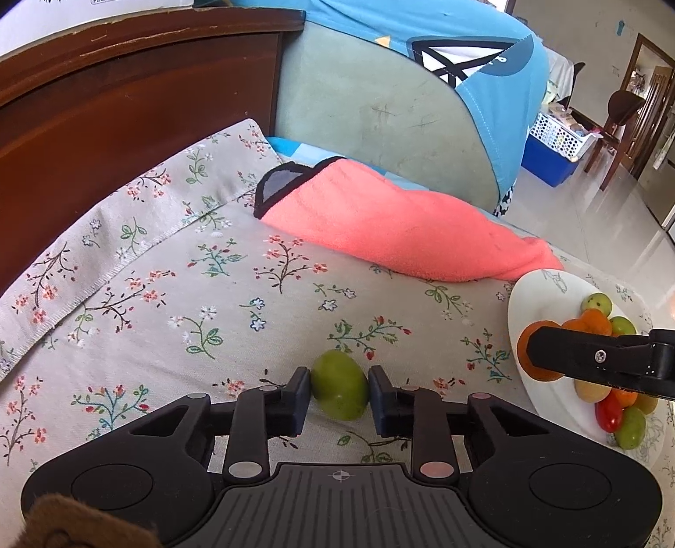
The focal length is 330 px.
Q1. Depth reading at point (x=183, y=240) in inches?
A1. Estimated at 9.4 inches.

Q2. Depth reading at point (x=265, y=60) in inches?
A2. Estimated at 12.7 inches.

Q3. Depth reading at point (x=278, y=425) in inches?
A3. Estimated at 3.8 inches.

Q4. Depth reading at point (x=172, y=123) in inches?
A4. Estimated at 10.0 inches.

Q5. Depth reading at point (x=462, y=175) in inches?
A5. Estimated at 14.0 inches.

